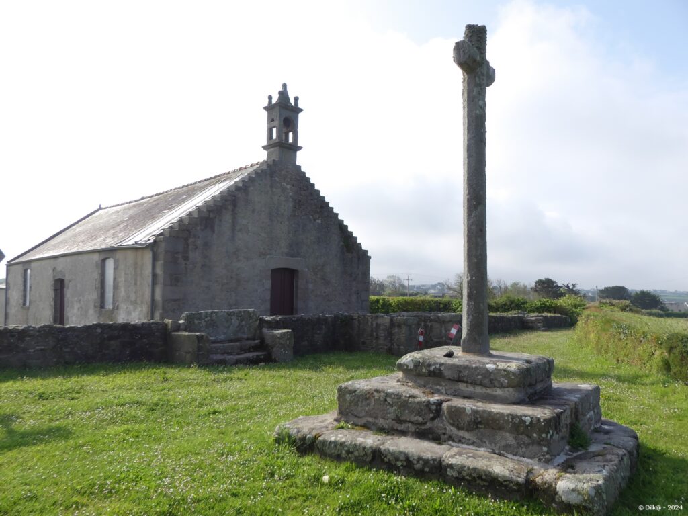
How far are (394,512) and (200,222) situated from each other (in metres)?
13.0

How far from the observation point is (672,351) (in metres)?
9.12

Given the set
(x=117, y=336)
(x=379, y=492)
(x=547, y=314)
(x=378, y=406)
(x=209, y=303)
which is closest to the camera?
(x=379, y=492)

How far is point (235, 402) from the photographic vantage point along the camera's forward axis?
22.3ft

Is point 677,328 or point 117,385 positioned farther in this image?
point 677,328

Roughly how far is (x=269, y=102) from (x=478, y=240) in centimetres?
1624

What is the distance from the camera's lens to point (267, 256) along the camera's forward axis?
17406 millimetres

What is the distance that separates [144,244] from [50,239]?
51.9 ft

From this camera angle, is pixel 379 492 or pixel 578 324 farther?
pixel 578 324

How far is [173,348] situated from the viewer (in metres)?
10.2

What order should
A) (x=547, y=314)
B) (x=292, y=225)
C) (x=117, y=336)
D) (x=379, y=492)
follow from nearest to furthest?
1. (x=379, y=492)
2. (x=117, y=336)
3. (x=292, y=225)
4. (x=547, y=314)

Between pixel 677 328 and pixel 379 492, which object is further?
pixel 677 328

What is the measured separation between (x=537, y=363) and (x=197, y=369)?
651 cm

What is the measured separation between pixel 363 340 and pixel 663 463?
28.8ft

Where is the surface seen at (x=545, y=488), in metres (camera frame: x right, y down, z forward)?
(1.43, 1.64, 3.51)

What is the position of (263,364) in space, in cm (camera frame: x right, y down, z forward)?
(-171, 225, 1043)

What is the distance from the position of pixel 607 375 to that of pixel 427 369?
643 cm

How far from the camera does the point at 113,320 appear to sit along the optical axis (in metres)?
16.4

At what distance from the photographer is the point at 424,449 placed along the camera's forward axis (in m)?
4.18

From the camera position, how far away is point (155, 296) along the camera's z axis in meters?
14.5

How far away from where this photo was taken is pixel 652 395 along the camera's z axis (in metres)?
7.68

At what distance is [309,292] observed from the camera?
61.9 feet

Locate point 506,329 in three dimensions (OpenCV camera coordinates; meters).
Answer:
(7.16, 3.16, 21.78)
